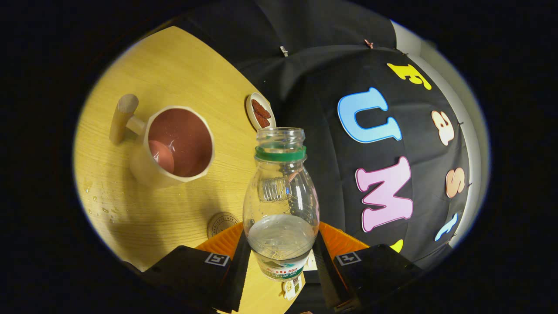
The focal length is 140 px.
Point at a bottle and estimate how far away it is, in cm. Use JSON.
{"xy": [281, 207], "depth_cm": 8.7}
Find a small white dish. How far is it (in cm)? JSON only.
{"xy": [254, 96], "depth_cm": 54.3}
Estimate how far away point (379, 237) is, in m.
0.472
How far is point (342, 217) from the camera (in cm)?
54.5
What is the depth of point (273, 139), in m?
0.084
